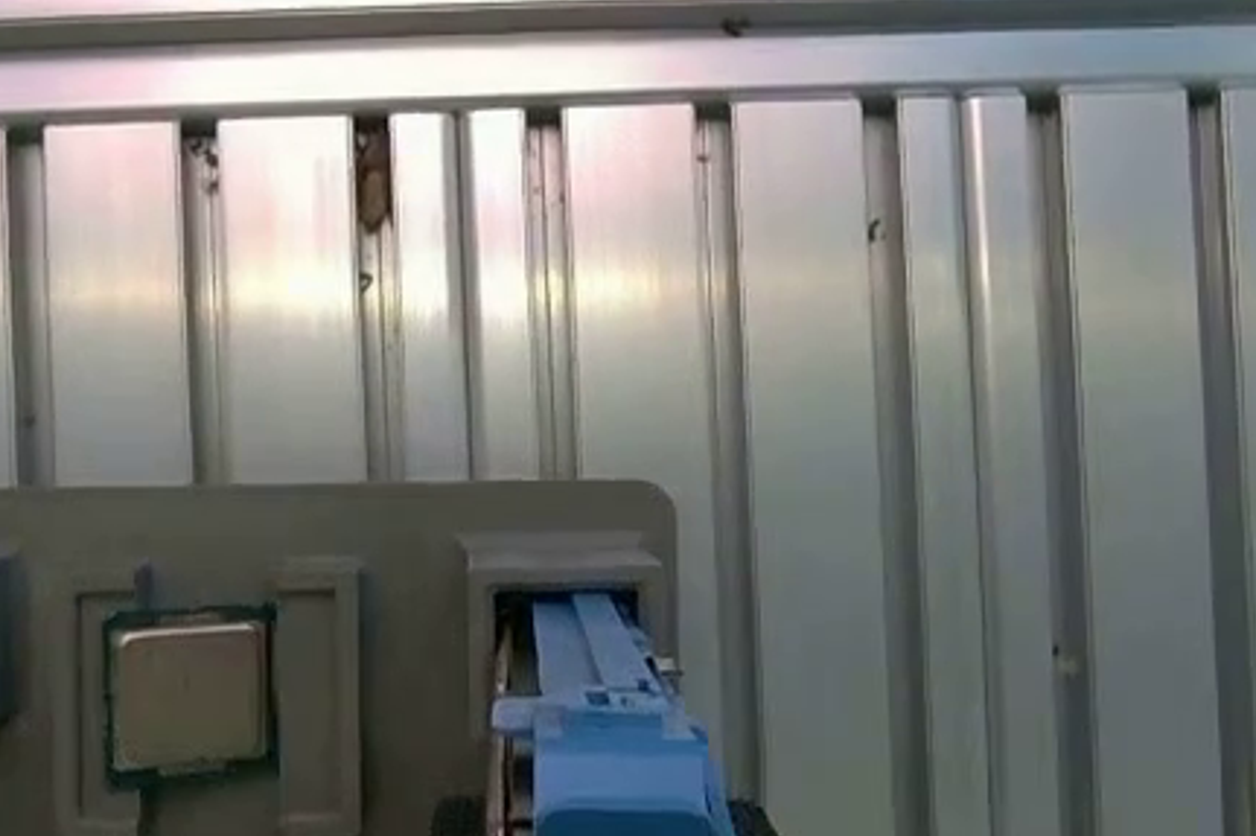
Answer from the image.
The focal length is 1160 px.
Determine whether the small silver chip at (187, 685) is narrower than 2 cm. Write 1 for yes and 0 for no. 0
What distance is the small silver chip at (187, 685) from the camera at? approx. 24.4 cm
